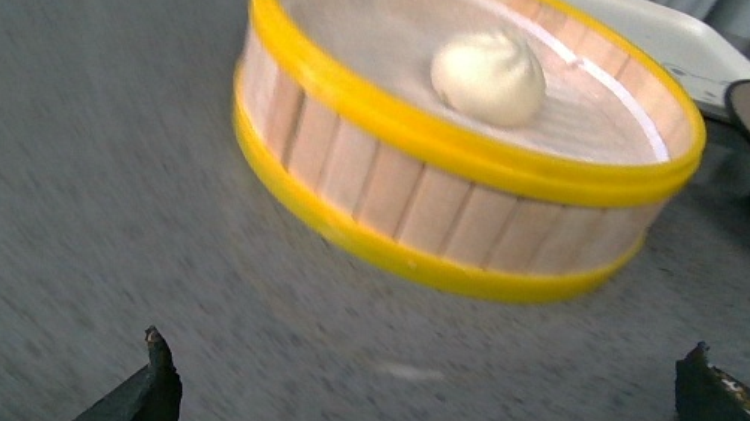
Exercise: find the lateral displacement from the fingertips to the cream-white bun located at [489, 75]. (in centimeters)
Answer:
Something like 4.7 centimeters to the right.
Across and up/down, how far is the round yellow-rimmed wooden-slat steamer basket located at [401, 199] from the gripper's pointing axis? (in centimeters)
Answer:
It's 0.3 centimeters to the right and 2.1 centimeters down.
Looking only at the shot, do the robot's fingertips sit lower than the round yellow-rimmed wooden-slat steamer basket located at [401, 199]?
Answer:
Yes.
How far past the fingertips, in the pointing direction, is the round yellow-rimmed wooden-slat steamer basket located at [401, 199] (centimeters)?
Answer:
About 11.8 centimeters.
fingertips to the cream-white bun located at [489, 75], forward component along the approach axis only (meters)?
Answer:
0.201 meters ahead.
